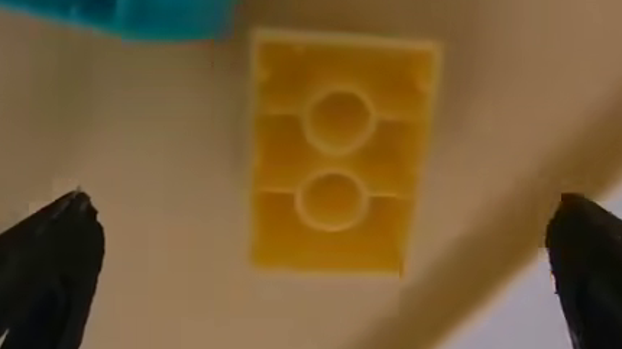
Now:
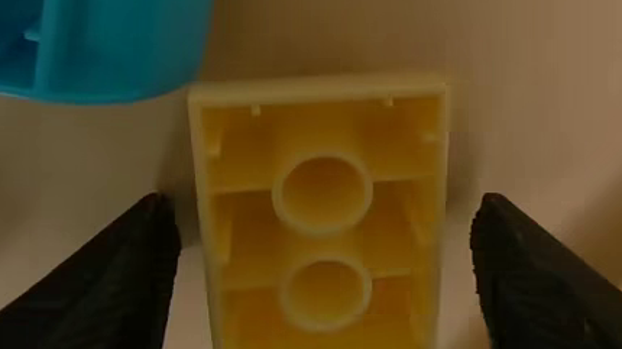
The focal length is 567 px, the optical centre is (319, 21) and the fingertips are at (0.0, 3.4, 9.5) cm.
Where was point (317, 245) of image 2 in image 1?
[330, 161]
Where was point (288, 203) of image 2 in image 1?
[313, 125]
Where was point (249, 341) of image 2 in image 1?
[269, 235]
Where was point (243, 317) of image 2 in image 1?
[265, 215]
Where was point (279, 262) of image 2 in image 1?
[298, 173]
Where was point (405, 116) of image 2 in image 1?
[405, 68]
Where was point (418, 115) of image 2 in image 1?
[415, 68]
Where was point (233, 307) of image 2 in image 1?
[259, 206]
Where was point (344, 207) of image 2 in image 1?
[352, 134]
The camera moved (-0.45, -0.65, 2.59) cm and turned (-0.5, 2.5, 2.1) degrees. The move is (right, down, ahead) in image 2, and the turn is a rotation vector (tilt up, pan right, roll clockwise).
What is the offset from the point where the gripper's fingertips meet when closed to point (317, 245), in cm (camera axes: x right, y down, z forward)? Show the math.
In image 1: (330, 161)
Lens distortion: small
Corrected for the turn = (330, 161) rotated by (0.5, -2.5, -2.1) degrees = (310, 156)
Disparity in y = 156 - 245 = -89 px
Pixels from centre = 156 - 21 = 135 px
Depth = (focal length * move down - pixels from centre * move ahead) / disparity = (567 * (-0.65) - 135 * 2.59) / (-89) = (-368.55 - 349.65) / (-89) = -718.2 / (-89) = 8.1 cm
Right of the camera = (x - centre x) * depth / focal length = (317 - 319) * 8.1 / 567 = 0.0 cm
Down from the camera = (y - centre y) * depth / focal length = (245 - 21) * 8.1 / 567 = 3.2 cm
From the fingertips = (right, down, depth) - fingertips = (0.0, 3.2, 8.1) - (0.0, 3.4, 9.5) = (0.0, -0.2, -1.4) cm
Between the fingers? yes
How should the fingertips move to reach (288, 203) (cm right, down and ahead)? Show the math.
In image 1: (313, 125)
Lens distortion: small
Corrected for the turn = (313, 125) rotated by (0.5, -2.5, -2.1) degrees = (292, 121)
Disparity in y = 121 - 203 = -82 px
Pixels from centre = 121 - 21 = 100 px
Depth = (focal length * move down - pixels from centre * move ahead) / disparity = (567 * (-0.65) - 100 * 2.59) / (-82) = (-368.55 - 259) / (-82) = -627.55 / (-82) = 7.7 cm
Right of the camera = (x - centre x) * depth / focal length = (288 - 319) * 7.7 / 567 = -0.4 cm
Down from the camera = (y - centre y) * depth / focal length = (203 - 21) * 7.7 / 567 = 2.5 cm
From the fingertips = (right, down, depth) - fingertips = (-0.4, 2.5, 7.7) - (0.0, 3.4, 9.5) = (-0.4, -0.9, -1.8) cm
Between the fingers? maybe
